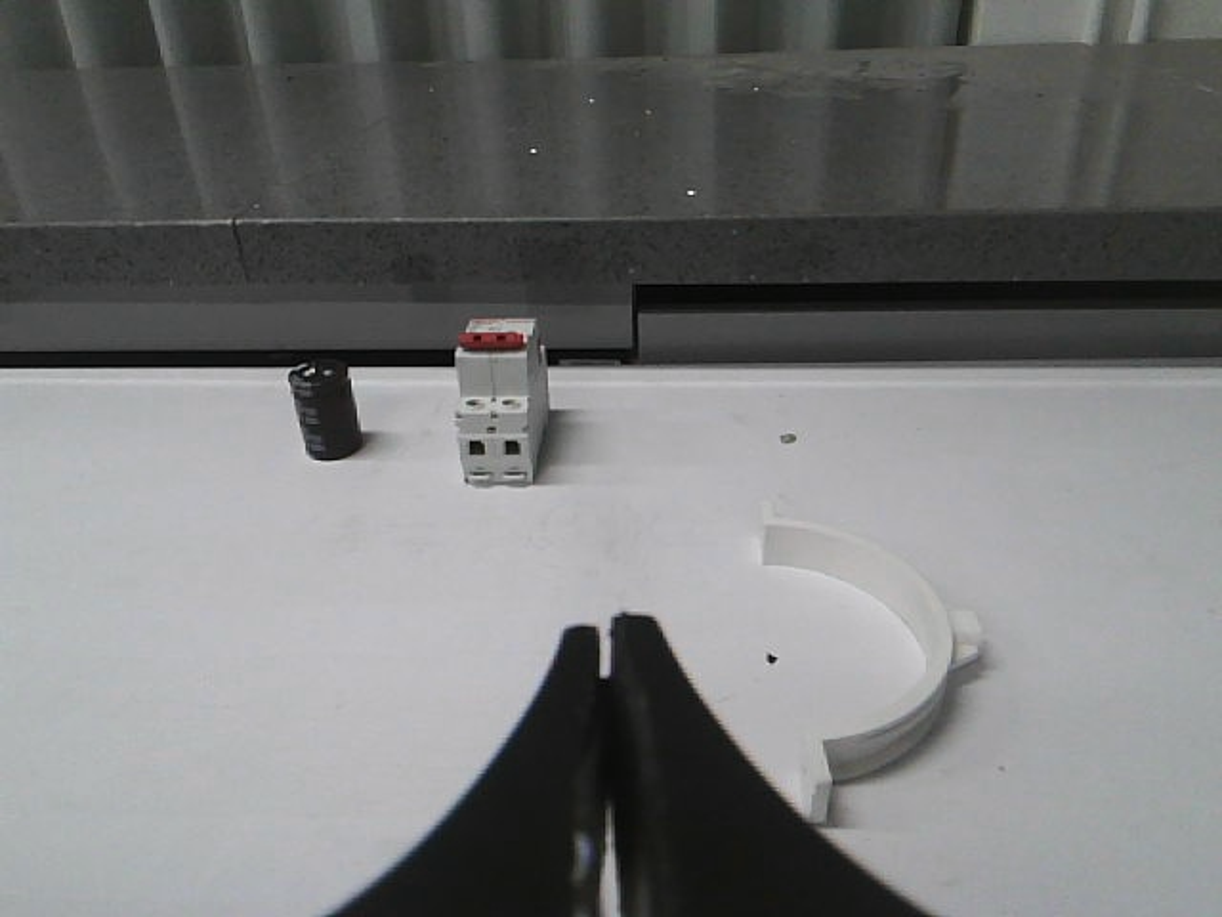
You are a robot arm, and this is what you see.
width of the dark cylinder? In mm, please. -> Approx. 27 mm
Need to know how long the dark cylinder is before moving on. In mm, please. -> Approx. 51 mm
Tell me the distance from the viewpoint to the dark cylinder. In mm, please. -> Approx. 475 mm
